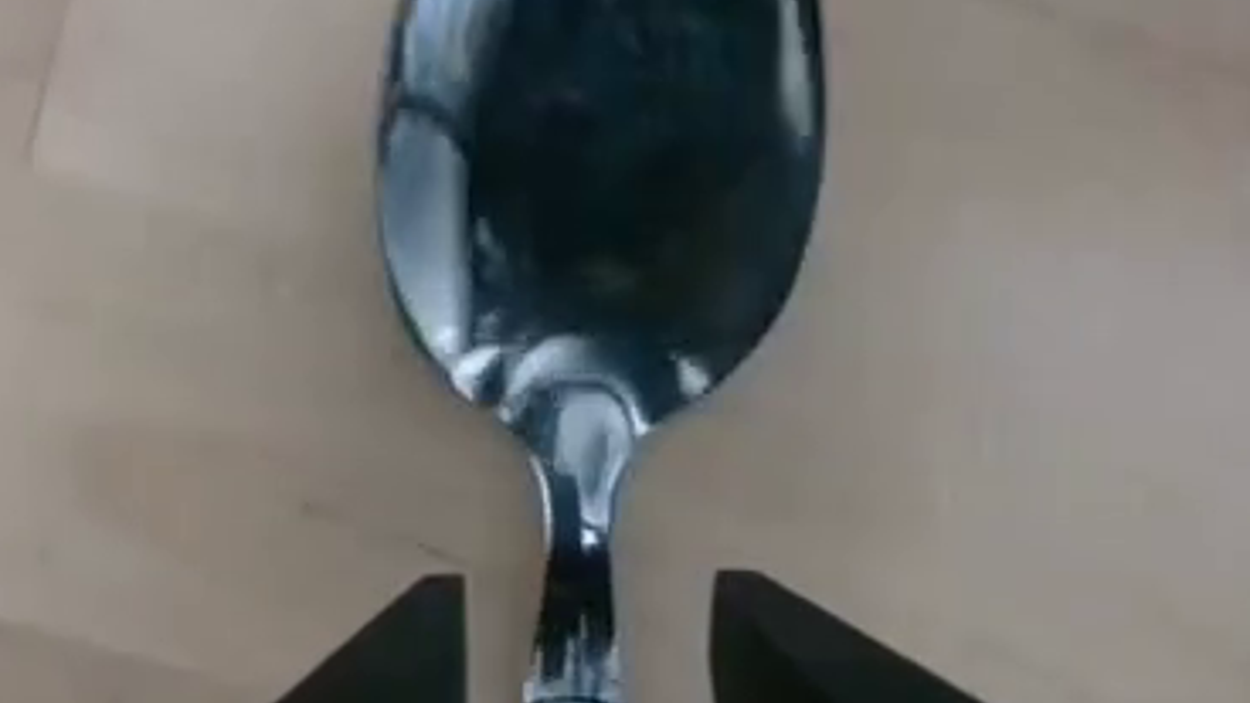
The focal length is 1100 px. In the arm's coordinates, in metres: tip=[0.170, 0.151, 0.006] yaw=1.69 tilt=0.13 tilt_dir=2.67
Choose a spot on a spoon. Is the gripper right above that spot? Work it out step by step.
Spoon: pixel (592, 188)
Where the gripper would land: (584, 612)
Gap right in the picture ≈ -0.001 m
Gap up in the picture ≈ 0.041 m
Picture right, in the arm's axes = (cos(yaw), sin(yaw)) = (cos(1.69), sin(1.69)) = (-0.119, 0.993)
Picture up, in the arm's axes = (-sin(yaw), cos(yaw)) = (-0.993, -0.119)
Move = gap right × picture right + gap up × picture up = -0.001 × (-0.119, 0.993) + 0.041 × (-0.993, -0.119) = (-0.041, -0.006) m
Target = tip + move = (0.170, 0.151) + (-0.041, -0.006) = (0.129, 0.145) m
Distance to move = √((-0.041)² + (-0.006)²) = 0.041 m
Lined up (within 0.02 m)? 0.041 ≥ 0.02, so no
